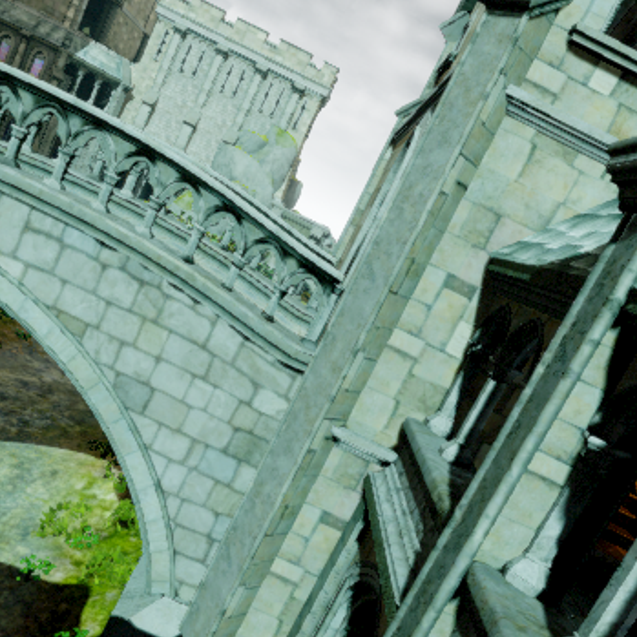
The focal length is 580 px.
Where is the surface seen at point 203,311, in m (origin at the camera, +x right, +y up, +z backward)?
(-1.57, 0.10, -7.87)

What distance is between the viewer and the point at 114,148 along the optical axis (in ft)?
25.2

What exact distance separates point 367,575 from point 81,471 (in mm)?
8708

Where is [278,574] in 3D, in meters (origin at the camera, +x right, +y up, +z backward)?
(-0.58, -3.62, -8.25)

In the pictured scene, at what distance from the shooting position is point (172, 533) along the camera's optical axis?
8.43 meters

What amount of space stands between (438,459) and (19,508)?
31.1ft

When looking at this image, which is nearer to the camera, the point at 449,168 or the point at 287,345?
the point at 449,168

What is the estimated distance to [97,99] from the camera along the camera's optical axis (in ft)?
163

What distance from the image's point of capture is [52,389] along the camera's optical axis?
17.2 meters

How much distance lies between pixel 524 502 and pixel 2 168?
717cm

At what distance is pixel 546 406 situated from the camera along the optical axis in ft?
13.9

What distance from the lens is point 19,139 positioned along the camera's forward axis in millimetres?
7691

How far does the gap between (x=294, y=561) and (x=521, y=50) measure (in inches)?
284

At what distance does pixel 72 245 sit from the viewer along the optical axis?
7.74m

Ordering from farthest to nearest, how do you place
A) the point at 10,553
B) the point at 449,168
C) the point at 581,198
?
1. the point at 10,553
2. the point at 581,198
3. the point at 449,168

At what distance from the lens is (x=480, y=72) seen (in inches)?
269

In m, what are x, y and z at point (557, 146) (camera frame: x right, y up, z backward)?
(2.93, 2.11, -7.28)

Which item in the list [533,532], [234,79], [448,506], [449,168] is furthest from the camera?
[234,79]

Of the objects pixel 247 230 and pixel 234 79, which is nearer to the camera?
pixel 247 230

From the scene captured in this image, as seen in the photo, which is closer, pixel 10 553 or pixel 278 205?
pixel 10 553

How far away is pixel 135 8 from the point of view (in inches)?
1914

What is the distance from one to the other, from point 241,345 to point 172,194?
7.39 ft

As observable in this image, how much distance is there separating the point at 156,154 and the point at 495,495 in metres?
5.95
